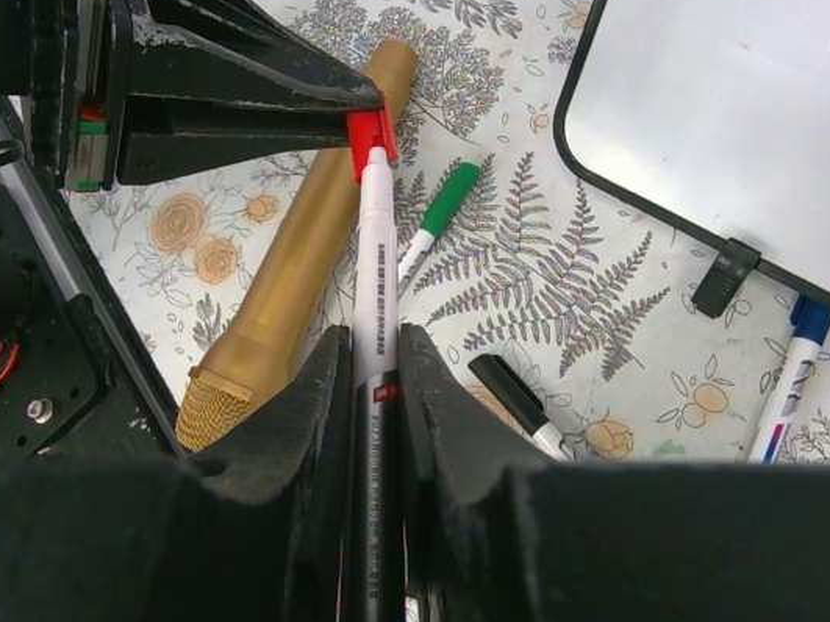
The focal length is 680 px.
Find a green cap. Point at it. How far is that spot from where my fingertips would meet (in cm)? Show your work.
Where the fingertips would meet: at (374, 342), depth ~ 14.9 cm
Green cap: at (447, 200), depth ~ 33.8 cm
Ahead = object depth - fingertip depth = 33.8 - 14.9 = 18.9 cm
Right of the fingertips ~ 3.5 cm
Down from the fingertips ~ -4.7 cm
Distance = sqrt(ahead**2 + right**2 + down**2) = sqrt(18.9**2 + 3.5**2 + (-4.7)**2) = 19.8 cm
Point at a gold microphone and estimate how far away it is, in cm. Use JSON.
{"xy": [241, 375], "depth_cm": 30.2}
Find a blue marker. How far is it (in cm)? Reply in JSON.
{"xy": [812, 314], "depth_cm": 26.5}
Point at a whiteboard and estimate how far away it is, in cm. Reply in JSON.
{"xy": [802, 91], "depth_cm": 23.7}
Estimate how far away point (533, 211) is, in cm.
33.1
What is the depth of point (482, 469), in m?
0.074
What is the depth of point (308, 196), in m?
0.343
